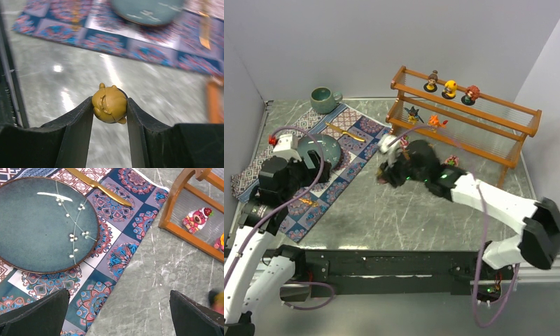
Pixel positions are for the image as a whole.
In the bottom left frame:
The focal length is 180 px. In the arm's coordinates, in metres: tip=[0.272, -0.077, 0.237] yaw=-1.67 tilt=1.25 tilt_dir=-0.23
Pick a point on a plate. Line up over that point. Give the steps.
Plate: at (7, 221)
Where the gripper would land: (83, 317)
Error right in the picture ~ -0.161 m
Error up in the picture ~ 0.170 m
Picture right, in the arm's axes = (cos(yaw), sin(yaw)) = (cos(-1.67), sin(-1.67)) = (-0.099, -0.995)
Picture up, in the arm's axes = (-sin(yaw), cos(yaw)) = (0.995, -0.099)
Move = error right * picture right + error up * picture up = -0.161 * (-0.099, -0.995) + 0.170 * (0.995, -0.099) = (0.185, 0.143) m
New position = tip + move = (0.272, -0.077) + (0.185, 0.143) = (0.457, 0.066) m
Distance to move = sqrt(0.185**2 + 0.143**2) = 0.234 m
Lined up before moving (within 0.02 m)? 0.234 >= 0.02, so no
